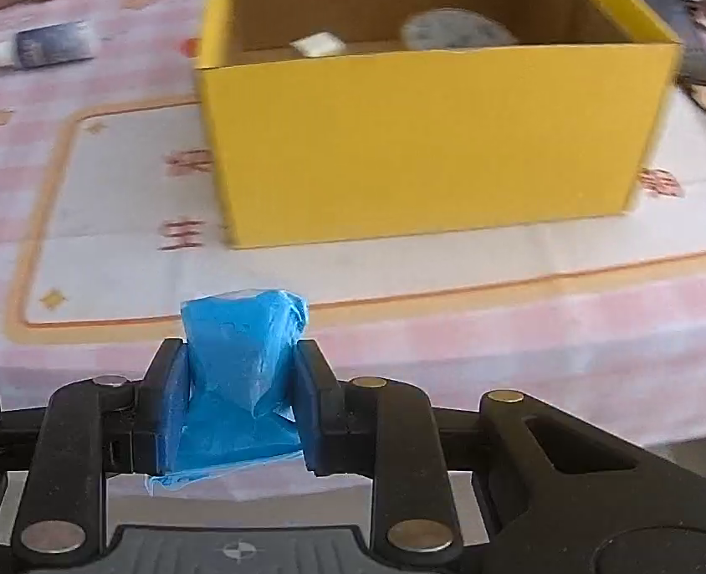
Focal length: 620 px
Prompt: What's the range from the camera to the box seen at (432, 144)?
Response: Approximately 29.9 centimetres

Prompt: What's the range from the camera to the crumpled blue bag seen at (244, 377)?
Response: Approximately 13.3 centimetres

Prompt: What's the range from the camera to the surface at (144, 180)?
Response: Approximately 38.1 centimetres

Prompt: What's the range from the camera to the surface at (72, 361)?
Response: Approximately 29.8 centimetres

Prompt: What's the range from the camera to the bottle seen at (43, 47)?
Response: Approximately 45.2 centimetres

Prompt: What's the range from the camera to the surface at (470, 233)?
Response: Approximately 35.3 centimetres

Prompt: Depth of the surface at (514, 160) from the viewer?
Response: Approximately 31.4 centimetres

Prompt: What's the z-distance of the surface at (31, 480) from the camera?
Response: Approximately 6.5 centimetres

